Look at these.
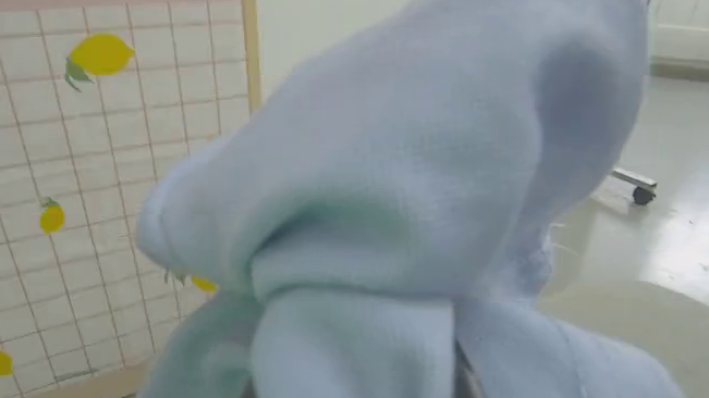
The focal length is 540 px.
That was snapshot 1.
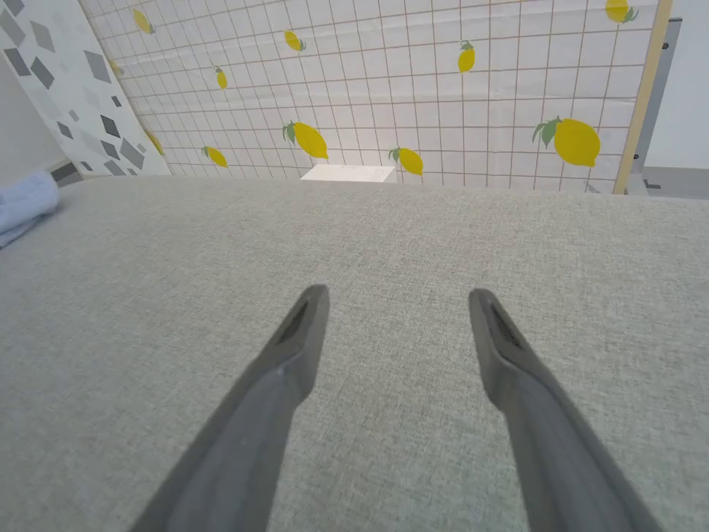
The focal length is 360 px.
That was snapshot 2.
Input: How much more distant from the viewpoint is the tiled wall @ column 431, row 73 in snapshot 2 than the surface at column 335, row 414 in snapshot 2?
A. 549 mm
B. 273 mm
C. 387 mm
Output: A.
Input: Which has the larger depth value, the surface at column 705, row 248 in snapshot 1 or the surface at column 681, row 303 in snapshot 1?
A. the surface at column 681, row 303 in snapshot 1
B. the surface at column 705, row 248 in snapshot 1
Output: B.
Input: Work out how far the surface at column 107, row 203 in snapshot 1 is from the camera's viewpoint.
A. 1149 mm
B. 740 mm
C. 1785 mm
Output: B.
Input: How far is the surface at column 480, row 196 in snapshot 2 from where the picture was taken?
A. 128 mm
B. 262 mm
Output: B.
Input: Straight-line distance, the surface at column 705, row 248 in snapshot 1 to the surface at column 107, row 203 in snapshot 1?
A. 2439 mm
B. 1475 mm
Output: B.
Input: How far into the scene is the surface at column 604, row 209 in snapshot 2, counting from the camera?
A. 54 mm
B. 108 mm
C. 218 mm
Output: C.
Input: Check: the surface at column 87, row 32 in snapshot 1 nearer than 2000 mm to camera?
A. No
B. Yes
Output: B.
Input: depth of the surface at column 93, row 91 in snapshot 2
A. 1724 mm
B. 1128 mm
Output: B.
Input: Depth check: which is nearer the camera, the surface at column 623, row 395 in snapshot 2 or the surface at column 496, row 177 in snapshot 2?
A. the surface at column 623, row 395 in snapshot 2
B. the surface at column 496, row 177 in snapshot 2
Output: A.
